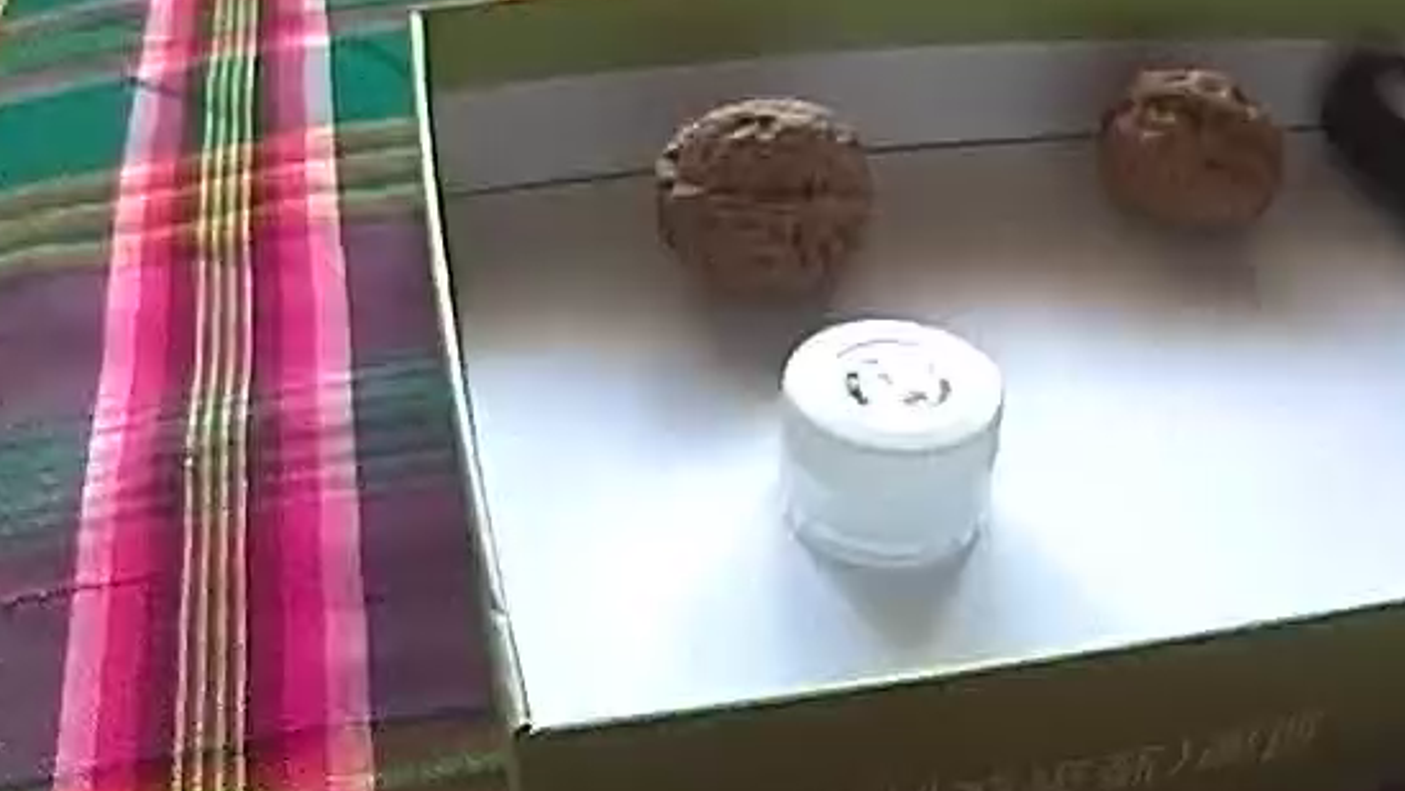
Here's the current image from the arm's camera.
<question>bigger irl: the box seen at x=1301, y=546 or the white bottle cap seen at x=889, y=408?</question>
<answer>the box</answer>
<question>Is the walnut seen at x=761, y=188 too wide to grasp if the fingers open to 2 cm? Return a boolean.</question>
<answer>true</answer>
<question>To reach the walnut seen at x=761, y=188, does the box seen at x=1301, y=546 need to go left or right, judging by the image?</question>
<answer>left</answer>
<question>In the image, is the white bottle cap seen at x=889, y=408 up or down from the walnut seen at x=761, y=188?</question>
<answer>down</answer>
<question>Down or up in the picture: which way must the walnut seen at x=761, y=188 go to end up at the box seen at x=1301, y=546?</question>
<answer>down</answer>
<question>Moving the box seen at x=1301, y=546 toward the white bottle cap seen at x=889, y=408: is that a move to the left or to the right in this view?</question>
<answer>left</answer>
